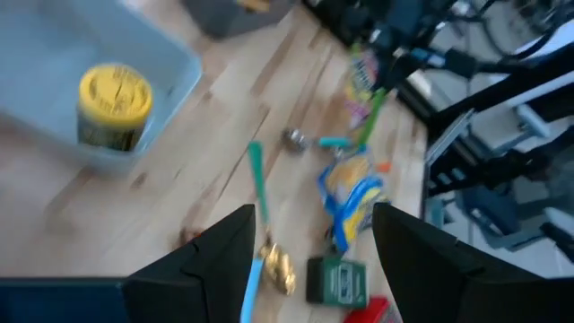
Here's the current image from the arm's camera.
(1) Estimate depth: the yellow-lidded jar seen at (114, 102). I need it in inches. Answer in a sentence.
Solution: The z-distance from the camera to the yellow-lidded jar seen at (114, 102) is 8.3 inches.
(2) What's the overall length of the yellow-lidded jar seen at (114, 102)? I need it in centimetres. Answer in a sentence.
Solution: The length of the yellow-lidded jar seen at (114, 102) is about 6.8 centimetres.
